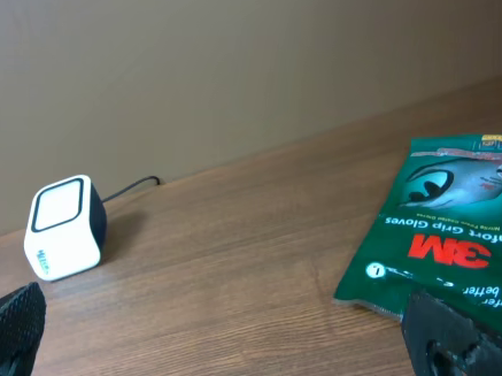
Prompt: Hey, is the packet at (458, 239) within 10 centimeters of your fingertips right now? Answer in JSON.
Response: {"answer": false}

